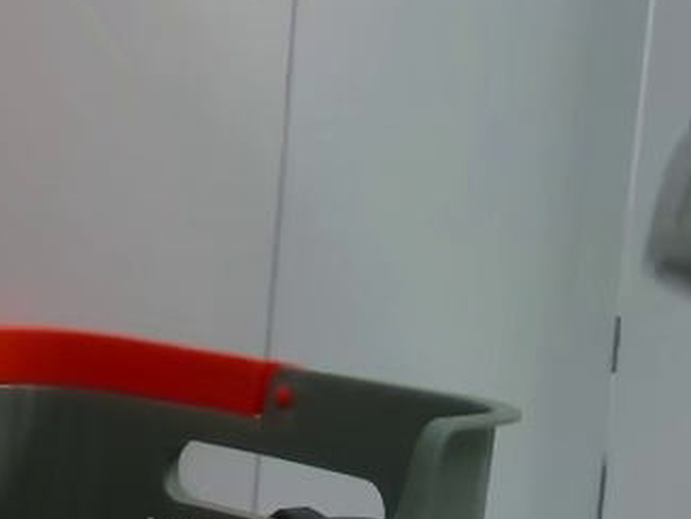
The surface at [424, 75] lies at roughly 78 centimeters from the camera.
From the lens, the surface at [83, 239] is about 60 centimeters away.
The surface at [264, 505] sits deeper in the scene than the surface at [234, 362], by 17 centimeters.
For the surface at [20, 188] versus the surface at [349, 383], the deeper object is the surface at [20, 188].
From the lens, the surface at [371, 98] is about 74 centimeters away.
